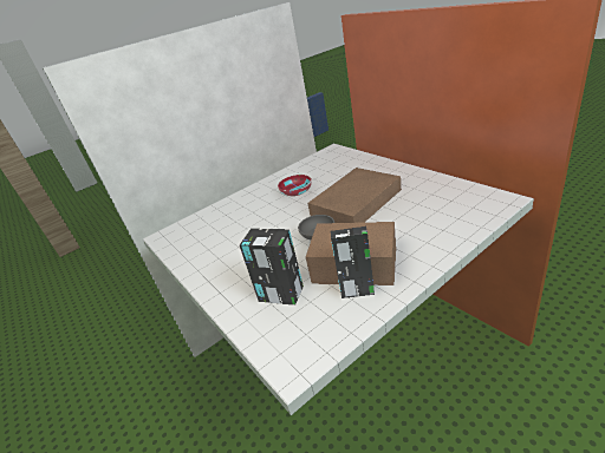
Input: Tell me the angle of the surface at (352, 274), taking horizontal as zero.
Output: 90°
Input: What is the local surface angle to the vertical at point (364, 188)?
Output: 90°
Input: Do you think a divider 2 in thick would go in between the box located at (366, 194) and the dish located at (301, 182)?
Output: yes
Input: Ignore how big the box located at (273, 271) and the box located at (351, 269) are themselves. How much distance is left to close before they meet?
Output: 3 in
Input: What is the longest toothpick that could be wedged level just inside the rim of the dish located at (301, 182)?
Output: 4 in
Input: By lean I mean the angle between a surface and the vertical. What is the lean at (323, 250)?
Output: 89°
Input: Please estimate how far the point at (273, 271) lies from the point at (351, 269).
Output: 6 in
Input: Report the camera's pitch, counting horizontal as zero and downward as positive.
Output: 33°
